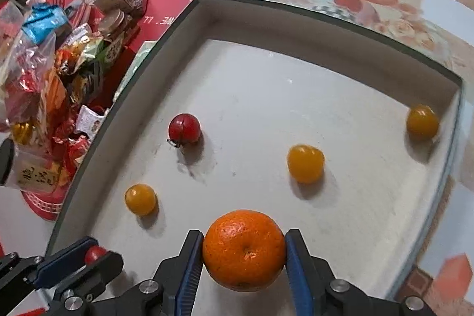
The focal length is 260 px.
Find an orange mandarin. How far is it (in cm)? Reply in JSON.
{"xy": [244, 249], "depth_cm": 10.2}
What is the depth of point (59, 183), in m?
0.470
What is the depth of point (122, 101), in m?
0.173
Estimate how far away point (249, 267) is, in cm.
10.0
